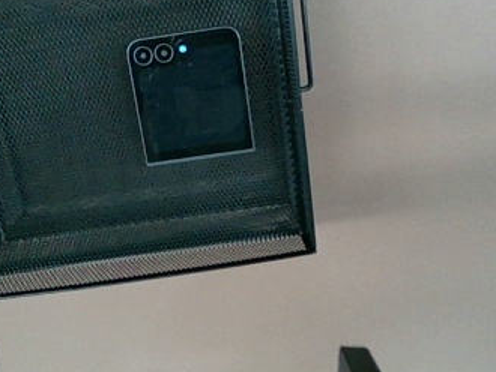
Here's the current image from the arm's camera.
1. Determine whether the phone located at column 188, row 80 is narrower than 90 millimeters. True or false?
True
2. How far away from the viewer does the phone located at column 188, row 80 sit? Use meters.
Its depth is about 0.365 meters.
